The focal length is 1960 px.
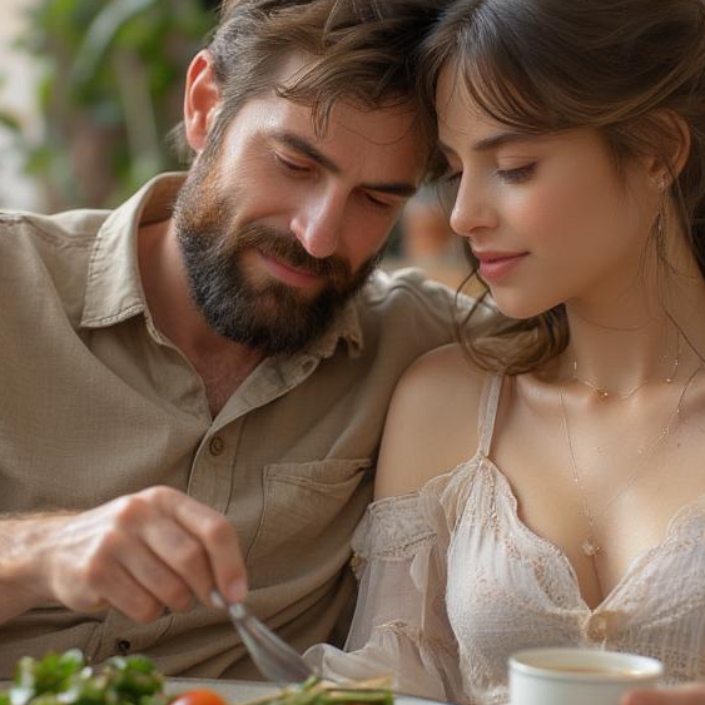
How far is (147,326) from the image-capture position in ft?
6.97

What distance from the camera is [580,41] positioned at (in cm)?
186

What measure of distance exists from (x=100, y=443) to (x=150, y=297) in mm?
217

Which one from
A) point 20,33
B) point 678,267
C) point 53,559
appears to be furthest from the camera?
point 20,33

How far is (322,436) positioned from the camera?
213 cm

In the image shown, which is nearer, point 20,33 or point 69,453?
point 69,453

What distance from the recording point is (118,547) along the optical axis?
5.18 feet

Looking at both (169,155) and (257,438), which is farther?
(169,155)

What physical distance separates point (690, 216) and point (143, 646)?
2.35 ft

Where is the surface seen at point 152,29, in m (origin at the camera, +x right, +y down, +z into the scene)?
(-0.46, -0.74, 4.47)

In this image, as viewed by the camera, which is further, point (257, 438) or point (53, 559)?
point (257, 438)

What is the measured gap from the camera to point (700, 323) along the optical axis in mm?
2017

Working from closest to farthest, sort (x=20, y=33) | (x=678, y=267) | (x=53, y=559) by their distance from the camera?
(x=53, y=559)
(x=678, y=267)
(x=20, y=33)

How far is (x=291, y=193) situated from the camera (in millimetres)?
2065

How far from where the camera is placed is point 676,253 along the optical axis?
2028mm

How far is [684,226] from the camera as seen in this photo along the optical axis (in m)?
2.03

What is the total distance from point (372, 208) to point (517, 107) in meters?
0.27

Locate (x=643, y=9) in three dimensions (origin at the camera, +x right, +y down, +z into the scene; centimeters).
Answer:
(28, -33, 190)

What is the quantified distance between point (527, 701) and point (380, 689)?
205 millimetres

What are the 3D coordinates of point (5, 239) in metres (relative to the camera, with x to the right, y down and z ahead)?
(-0.38, -0.12, 2.14)

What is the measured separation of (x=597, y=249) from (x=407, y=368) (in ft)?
1.11

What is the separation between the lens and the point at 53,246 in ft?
7.15

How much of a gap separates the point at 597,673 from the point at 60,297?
2.92ft
